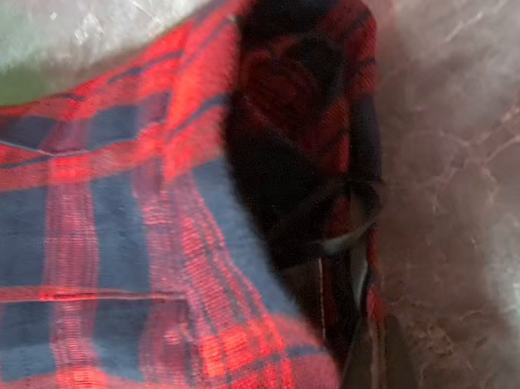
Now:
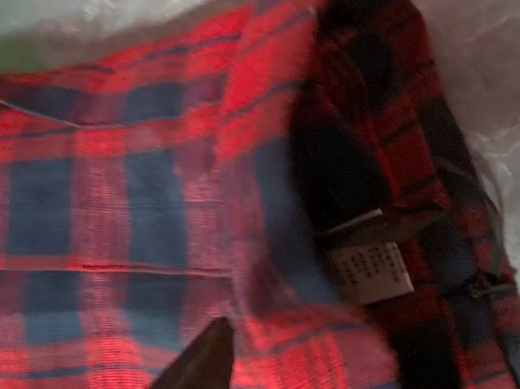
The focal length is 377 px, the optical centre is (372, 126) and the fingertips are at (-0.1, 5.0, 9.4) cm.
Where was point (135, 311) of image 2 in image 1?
[102, 340]
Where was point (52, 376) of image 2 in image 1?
out of view
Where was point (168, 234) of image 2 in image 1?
[131, 258]
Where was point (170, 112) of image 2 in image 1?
[126, 134]
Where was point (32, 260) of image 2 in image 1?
[6, 292]
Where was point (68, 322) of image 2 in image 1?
[40, 355]
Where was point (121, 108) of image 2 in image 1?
[87, 133]
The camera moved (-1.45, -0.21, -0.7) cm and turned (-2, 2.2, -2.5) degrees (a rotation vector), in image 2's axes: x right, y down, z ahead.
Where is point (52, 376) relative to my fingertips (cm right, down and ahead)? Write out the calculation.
In image 1: out of view, so can't triangulate
Depth: about 17.3 cm
Right of the camera: about -14.8 cm
Down from the camera: about 10.8 cm
From the fingertips = (right, down, depth) - fingertips = (-14.8, 10.8, 17.3) - (-0.1, 5.0, 9.4) = (-14.7, 5.8, 7.9) cm
Is that point where the fingertips would close? no
